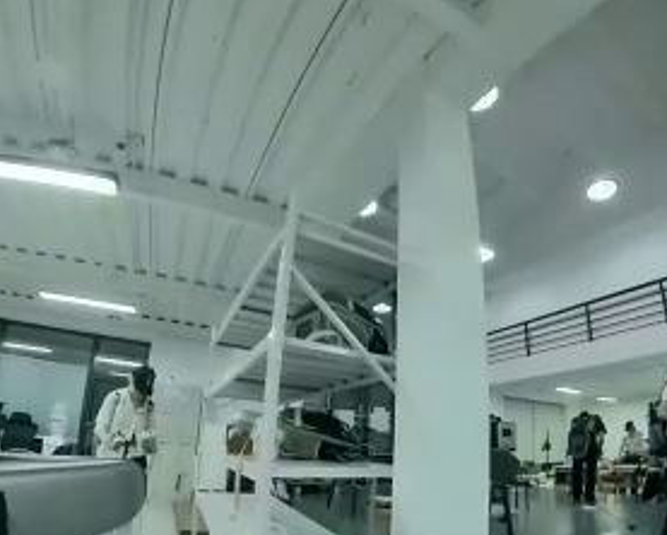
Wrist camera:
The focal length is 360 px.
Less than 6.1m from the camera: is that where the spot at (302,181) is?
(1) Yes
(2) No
1
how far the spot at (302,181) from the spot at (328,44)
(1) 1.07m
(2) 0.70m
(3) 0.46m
1
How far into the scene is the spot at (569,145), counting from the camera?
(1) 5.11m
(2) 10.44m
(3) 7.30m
1
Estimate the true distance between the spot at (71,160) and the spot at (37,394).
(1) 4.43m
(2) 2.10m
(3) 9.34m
1
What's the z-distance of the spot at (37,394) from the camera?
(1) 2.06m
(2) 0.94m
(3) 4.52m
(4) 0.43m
3
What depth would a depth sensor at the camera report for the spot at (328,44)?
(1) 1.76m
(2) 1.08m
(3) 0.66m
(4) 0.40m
1
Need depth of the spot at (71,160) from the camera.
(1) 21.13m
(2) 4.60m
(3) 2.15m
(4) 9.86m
3
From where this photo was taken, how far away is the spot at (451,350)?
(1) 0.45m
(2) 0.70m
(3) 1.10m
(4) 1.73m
3
